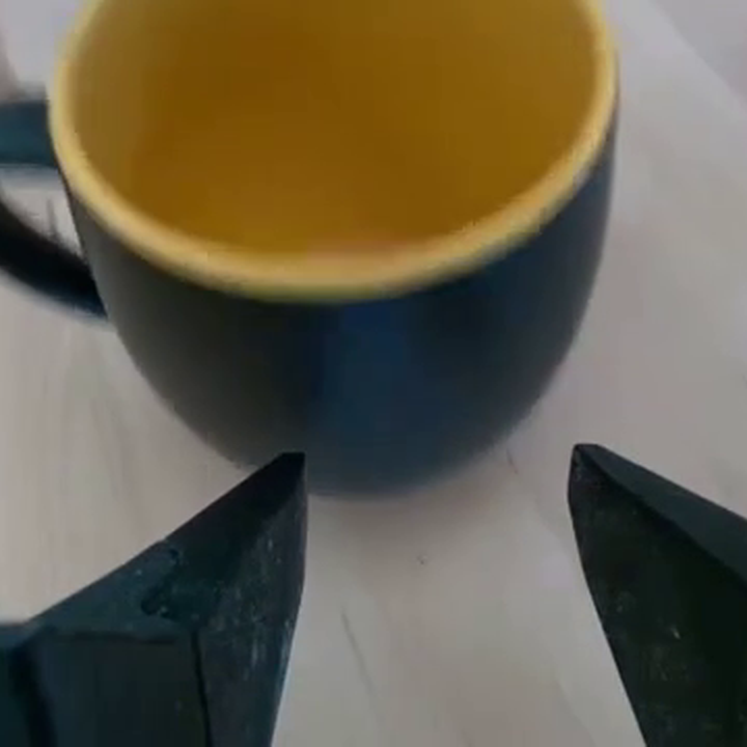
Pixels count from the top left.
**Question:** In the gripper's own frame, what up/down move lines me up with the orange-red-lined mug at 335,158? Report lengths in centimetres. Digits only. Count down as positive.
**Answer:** -4.6

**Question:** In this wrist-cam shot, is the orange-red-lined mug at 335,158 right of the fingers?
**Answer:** no

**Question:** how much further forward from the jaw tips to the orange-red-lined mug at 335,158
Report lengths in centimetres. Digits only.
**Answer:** 7.6

